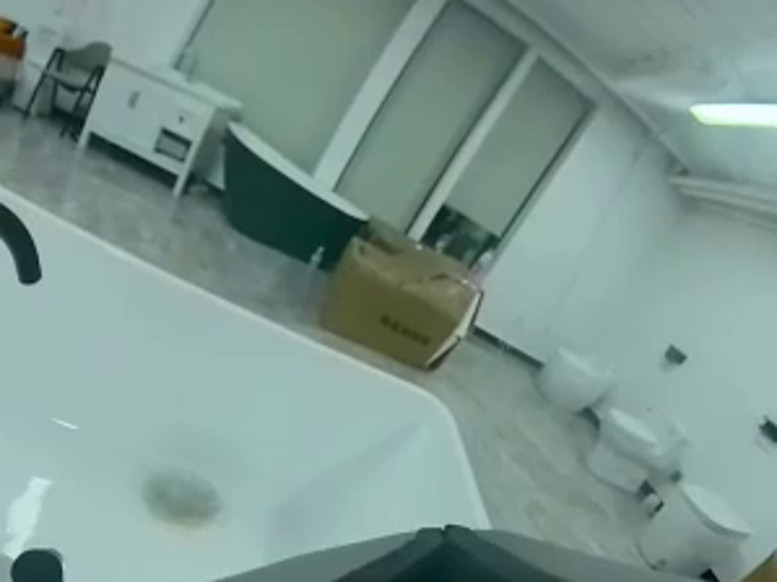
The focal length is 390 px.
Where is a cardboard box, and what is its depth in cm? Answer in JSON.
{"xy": [404, 300], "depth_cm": 222.5}
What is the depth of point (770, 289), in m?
2.610
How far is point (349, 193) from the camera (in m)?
3.434
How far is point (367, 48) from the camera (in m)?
2.876
